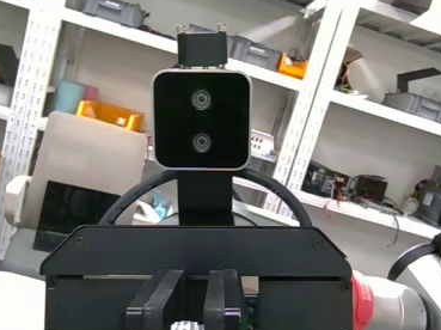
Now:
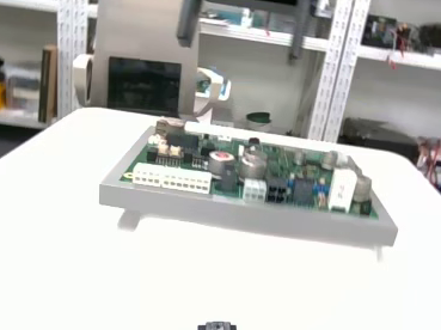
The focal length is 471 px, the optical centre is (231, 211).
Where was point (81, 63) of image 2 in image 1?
[16, 187]
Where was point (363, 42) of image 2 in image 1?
[303, 188]
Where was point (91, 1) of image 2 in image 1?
[44, 115]
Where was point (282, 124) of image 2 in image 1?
hidden
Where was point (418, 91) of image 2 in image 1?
[353, 235]
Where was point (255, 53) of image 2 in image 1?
hidden
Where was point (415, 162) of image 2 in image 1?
hidden
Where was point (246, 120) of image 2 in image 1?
hidden
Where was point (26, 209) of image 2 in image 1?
out of view
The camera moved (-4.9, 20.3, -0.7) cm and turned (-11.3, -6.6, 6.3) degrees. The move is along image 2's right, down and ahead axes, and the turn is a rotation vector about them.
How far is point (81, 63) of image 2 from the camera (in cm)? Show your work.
Match in image 1: (16, 187)
Lens distortion: small
Corrected for the turn = (16, 187) rotated by (11.3, 6.6, -6.3) degrees = (68, 116)
Disparity in y = 116 - 63 = 53 px
Pixels from centre = 116 - 211 = -95 px
Depth = (focal length * move down - pixels from centre * move ahead) / disparity = (471 * 20.3 - (-95) * (-0.7)) / 53 = (9561.3 - 66.5) / 53 = 9494.8 / 53 = 179.1 cm
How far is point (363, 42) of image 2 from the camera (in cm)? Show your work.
Match in image 1: (303, 188)
Lens distortion: small
Corrected for the turn = (303, 188) rotated by (11.3, 6.6, -6.3) degrees = (355, 80)
Disparity in y = 80 - 42 = 38 px
Pixels from centre = 80 - 211 = -131 px
Depth = (focal length * move down - pixels from centre * move ahead) / disparity = (471 * 20.3 - (-131) * (-0.7)) / 38 = (9561.3 - 91.7) / 38 = 9469.6 / 38 = 249.2 cm
